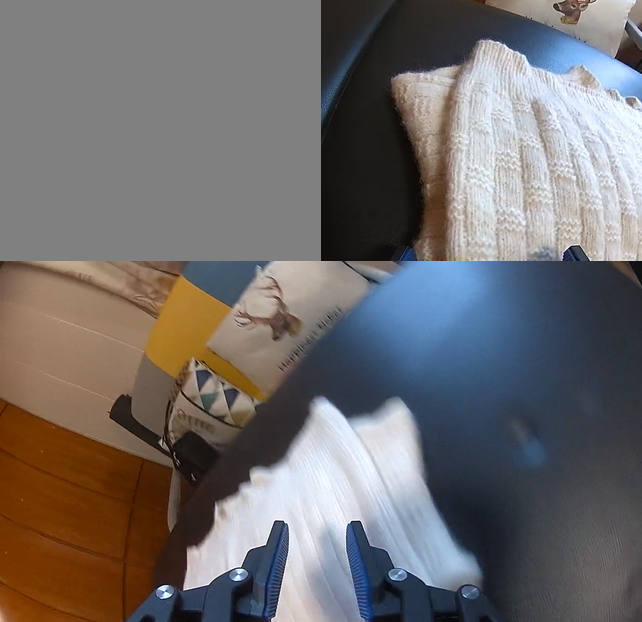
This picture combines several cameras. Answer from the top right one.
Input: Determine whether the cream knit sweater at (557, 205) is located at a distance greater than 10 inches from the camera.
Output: no
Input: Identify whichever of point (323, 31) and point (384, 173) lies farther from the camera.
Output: point (323, 31)
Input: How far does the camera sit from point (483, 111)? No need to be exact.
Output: approx. 6 inches
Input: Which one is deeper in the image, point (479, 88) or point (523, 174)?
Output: point (479, 88)
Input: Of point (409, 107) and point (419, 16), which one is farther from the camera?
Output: point (419, 16)
